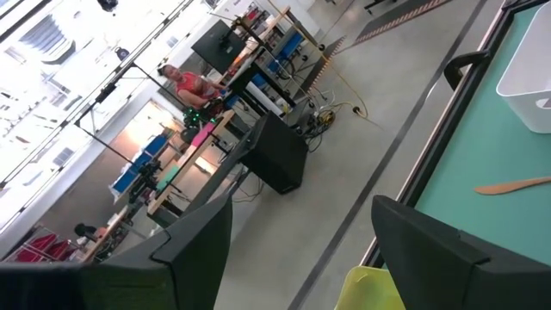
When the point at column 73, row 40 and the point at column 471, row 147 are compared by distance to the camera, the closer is the point at column 471, row 147.
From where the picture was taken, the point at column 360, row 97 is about 2.75 meters away.
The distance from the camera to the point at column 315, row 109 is 3.28 meters.
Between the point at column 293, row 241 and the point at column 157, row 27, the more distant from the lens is the point at column 157, row 27.
